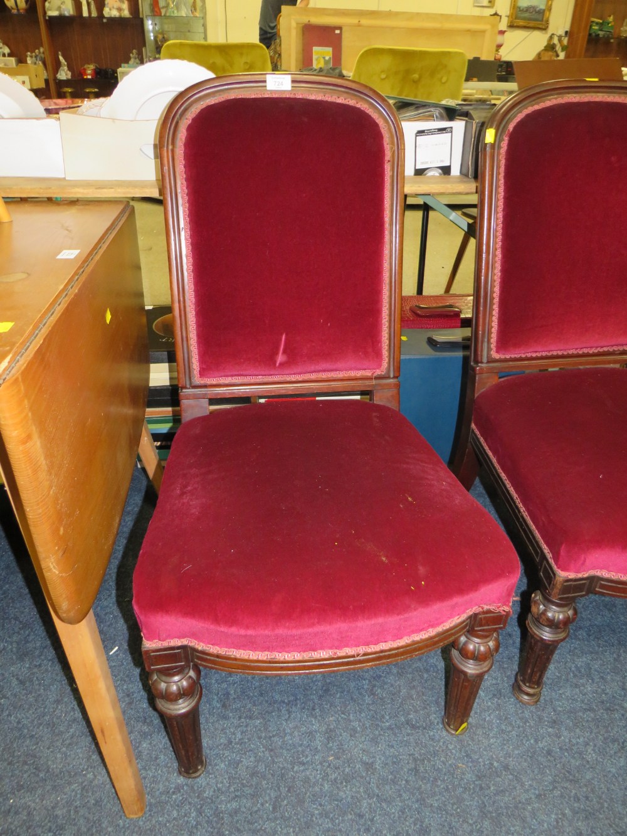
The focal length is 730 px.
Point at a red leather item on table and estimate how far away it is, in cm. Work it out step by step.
Position in the image: (425, 320)
Edges: (400, 309), (461, 324)
Span in the image = √((461 − 400)² + (324 − 309)²) = 63 px
Actual span ≈ 14.8 cm
Depth = focal length × actual span / span in the image = 730 × 14.8 / 63 = 171.5 cm
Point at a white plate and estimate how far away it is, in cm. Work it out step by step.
Position in the image: (152, 88)
Edges: (100, 113), (203, 67)
Span in the image = √((203 − 100)² + (113 − 67)²) = 113 px
Actual span ≈ 21.0 cm
Depth = focal length × actual span / span in the image = 730 × 21.0 / 113 = 135.7 cm
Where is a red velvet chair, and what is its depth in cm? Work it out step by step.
Position in the image: (300, 466)
Edges: (259, 75), (325, 667)
Span in the image = √((325 − 259)² + (667 − 75)²) = 596 px
Actual span ≈ 92.5 cm
Depth = focal length × actual span / span in the image = 730 × 92.5 / 596 = 113.3 cm
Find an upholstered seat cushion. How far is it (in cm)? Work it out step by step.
Position in the image: (315, 534)
Edges: (147, 534), (505, 537)
Span in the image = √((505 − 147)² + (537 − 534)²) = 358 px
Actual span ≈ 48.3 cm
Depth = focal length × actual span / span in the image = 730 × 48.3 / 358 = 98.5 cm
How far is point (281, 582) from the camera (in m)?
0.935
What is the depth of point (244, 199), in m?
1.176
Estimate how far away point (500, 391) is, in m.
1.326
